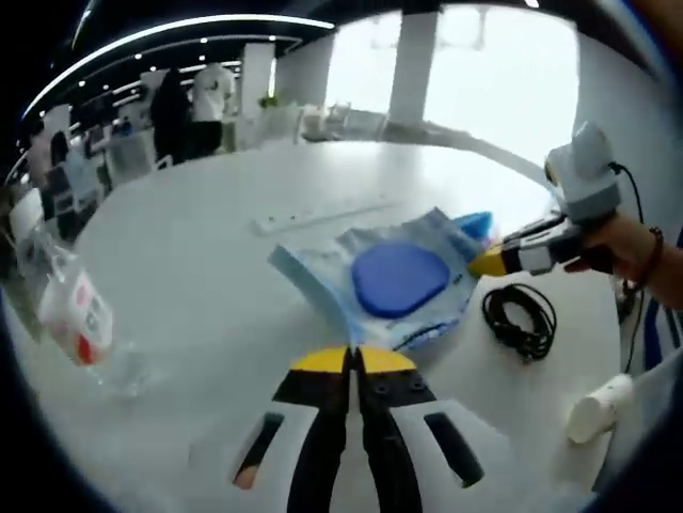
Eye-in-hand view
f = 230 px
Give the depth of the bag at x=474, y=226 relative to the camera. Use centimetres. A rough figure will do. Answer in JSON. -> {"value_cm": 32}
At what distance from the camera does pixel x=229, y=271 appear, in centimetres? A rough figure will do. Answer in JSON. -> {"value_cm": 24}
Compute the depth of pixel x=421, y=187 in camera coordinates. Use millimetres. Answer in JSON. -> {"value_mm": 545}
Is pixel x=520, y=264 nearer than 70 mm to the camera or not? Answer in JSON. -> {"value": false}
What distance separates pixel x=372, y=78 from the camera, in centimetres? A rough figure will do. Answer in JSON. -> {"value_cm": 267}
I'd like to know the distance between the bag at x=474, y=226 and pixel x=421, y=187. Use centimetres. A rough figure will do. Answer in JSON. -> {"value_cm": 25}
